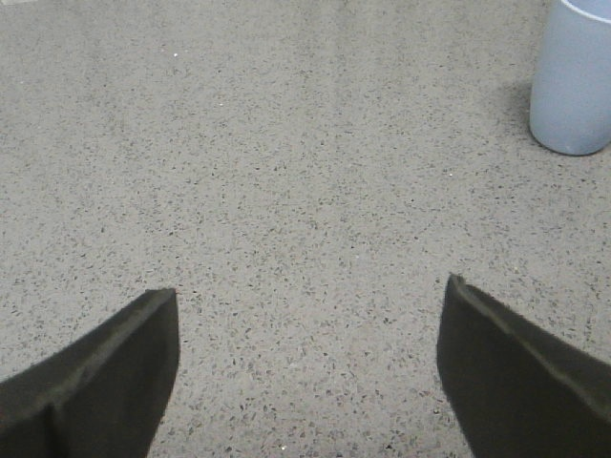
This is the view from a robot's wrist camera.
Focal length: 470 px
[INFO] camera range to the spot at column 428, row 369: 24.2 cm.
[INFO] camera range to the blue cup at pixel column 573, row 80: 29.0 cm.
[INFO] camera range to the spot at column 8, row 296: 29.1 cm.
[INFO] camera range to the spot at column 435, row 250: 29.1 cm.
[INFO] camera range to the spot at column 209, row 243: 30.7 cm.
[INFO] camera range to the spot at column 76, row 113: 41.6 cm.
